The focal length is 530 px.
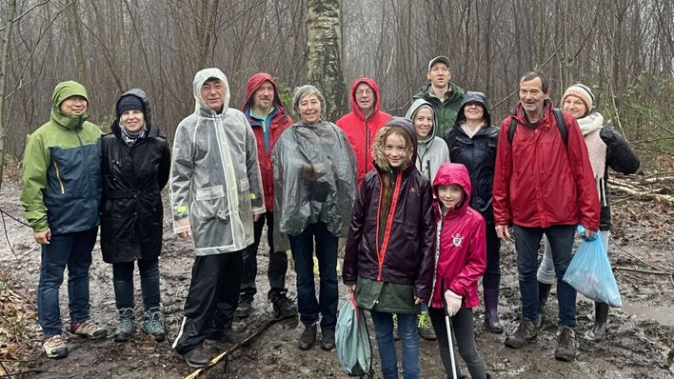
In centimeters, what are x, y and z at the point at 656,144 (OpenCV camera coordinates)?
(594, -84, 978)

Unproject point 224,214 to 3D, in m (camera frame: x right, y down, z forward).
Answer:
(-0.82, 0.18, 3.85)

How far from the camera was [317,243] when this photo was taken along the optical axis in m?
4.19

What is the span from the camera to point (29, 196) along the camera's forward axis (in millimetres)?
3973

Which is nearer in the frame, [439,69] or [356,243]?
[356,243]

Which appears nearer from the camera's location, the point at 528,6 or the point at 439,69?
the point at 439,69

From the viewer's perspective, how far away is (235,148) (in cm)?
399

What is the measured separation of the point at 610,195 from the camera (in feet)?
27.8

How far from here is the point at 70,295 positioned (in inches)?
176

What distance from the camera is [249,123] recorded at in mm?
4465

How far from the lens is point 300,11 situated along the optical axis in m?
10.6

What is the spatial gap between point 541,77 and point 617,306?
5.83ft

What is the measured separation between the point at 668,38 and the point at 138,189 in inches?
421

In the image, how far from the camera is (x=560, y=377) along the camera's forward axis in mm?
3693

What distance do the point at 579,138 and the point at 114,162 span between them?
138 inches

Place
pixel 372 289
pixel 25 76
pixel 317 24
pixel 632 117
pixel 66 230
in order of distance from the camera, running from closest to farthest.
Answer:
pixel 372 289 → pixel 66 230 → pixel 317 24 → pixel 632 117 → pixel 25 76

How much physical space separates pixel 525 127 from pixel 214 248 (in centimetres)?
243

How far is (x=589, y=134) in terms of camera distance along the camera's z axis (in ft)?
13.2

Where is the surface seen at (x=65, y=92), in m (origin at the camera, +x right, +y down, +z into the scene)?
(-2.10, -0.75, 4.11)

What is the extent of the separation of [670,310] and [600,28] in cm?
748

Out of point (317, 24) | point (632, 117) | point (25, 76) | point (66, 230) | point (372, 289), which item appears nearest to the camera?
point (372, 289)

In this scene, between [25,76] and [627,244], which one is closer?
[627,244]

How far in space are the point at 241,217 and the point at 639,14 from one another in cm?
1049
